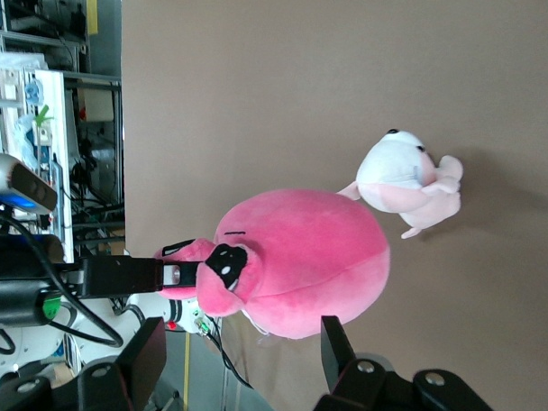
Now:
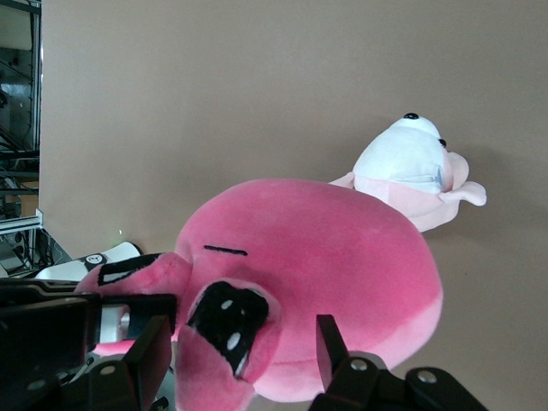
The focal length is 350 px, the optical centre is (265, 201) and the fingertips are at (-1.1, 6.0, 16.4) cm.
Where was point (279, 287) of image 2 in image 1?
[260, 248]
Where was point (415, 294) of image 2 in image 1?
[353, 251]
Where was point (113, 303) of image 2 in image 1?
[169, 264]
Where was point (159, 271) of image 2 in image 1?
[196, 247]
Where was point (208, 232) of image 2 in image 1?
[227, 225]
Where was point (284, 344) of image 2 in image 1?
[266, 283]
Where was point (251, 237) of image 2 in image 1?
[249, 223]
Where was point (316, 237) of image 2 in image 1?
[286, 219]
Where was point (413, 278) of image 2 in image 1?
[351, 241]
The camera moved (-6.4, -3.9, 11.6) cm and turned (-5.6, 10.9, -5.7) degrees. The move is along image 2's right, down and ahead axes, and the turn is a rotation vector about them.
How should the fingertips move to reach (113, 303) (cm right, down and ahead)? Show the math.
In image 1: (169, 264)
Lens distortion: small
With the camera's turn undone = (169, 264) rotated by (5.6, -10.9, 5.7) degrees = (90, 219)
Disparity in y = 219 - 303 = -84 px
Pixels from centre = 219 - 201 = 18 px
Depth = (focal length × move down - pixels from centre × move ahead) / disparity = (350 × (-3.9) - 18 × 11.6) / (-84) = (-1365 - 208.8) / (-84) = -1573.8 / (-84) = 18.7 cm
Right of the camera = (x - centre x) × depth / focal length = (113 - 265) × 18.7 / 350 = -8.1 cm
Down from the camera = (y - centre y) × depth / focal length = (303 - 201) × 18.7 / 350 = 5.4 cm
From the fingertips = (right, down, depth) - fingertips = (-8.1, 5.4, 18.7) - (-1.1, 6.0, 16.4) = (-7.0, -0.6, 2.3) cm
Between the fingers? no
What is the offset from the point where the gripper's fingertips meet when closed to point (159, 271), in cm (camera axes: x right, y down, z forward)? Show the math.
In image 1: (196, 247)
Lens distortion: small
With the camera's turn undone = (196, 247) rotated by (5.6, -10.9, 5.7) degrees = (121, 203)
Disparity in y = 203 - 271 = -68 px
Pixels from centre = 203 - 201 = 2 px
Depth = (focal length × move down - pixels from centre × move ahead) / disparity = (350 × (-3.9) - 2 × 11.6) / (-68) = (-1365 - 23.2) / (-68) = -1388.2 / (-68) = 20.4 cm
Right of the camera = (x - centre x) × depth / focal length = (159 - 265) × 20.4 / 350 = -6.2 cm
Down from the camera = (y - centre y) × depth / focal length = (271 - 201) × 20.4 / 350 = 4.1 cm
From the fingertips = (right, down, depth) - fingertips = (-6.2, 4.1, 20.4) - (-1.1, 6.0, 16.4) = (-5.1, -1.9, 4.0) cm
Between the fingers? no
